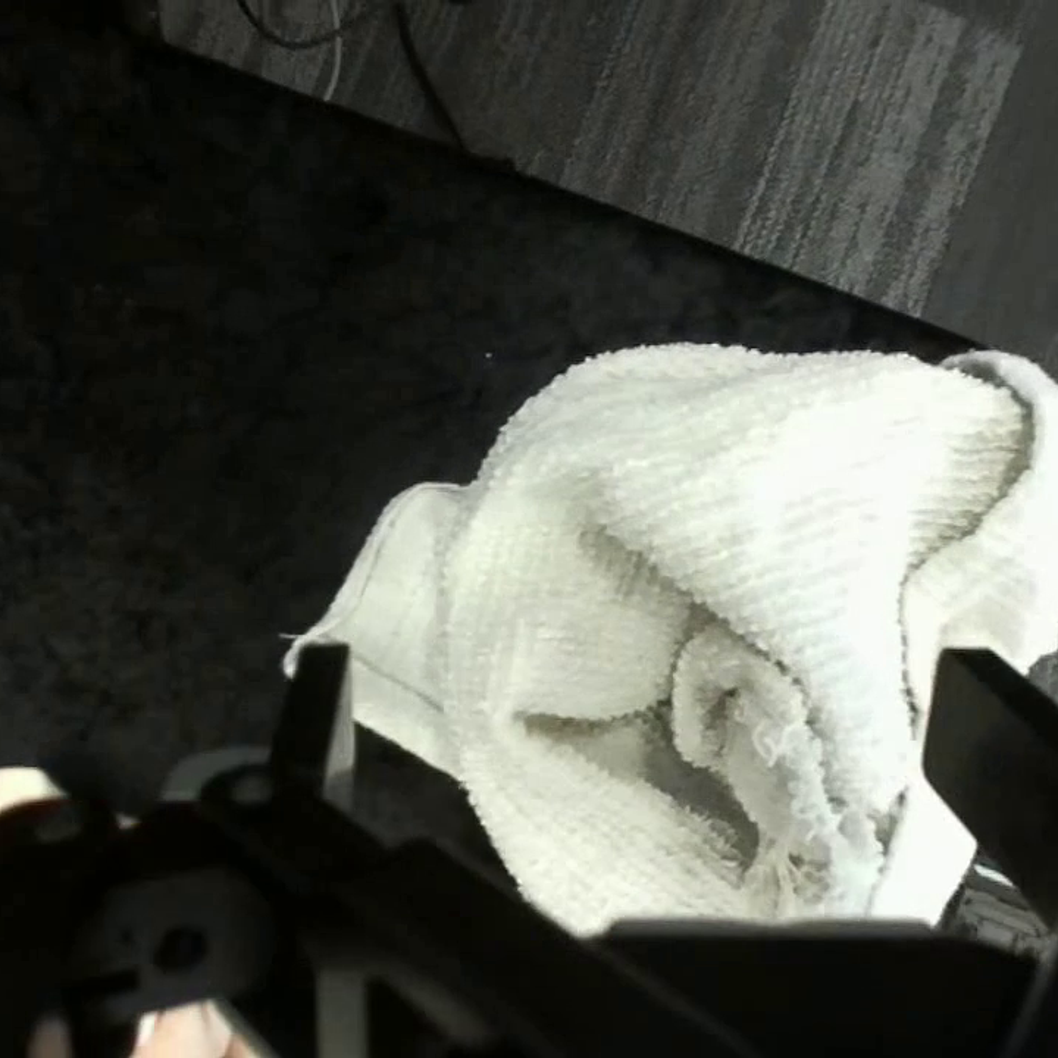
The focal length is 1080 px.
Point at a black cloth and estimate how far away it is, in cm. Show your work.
Pixel: (8, 321)
Edge pixels: (230, 72), (230, 741)
Size in pixels = 741 - 72 = 669 px
Physical size ~ 18.4 cm
Depth = focal length * physical size / size in pixels = 1080 * 18.4 / 669 = 29.7 cm
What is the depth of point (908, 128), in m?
1.21
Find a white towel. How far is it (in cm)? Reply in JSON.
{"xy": [648, 619], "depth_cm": 26.0}
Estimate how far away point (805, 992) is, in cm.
8.7
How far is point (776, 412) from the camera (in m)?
0.24
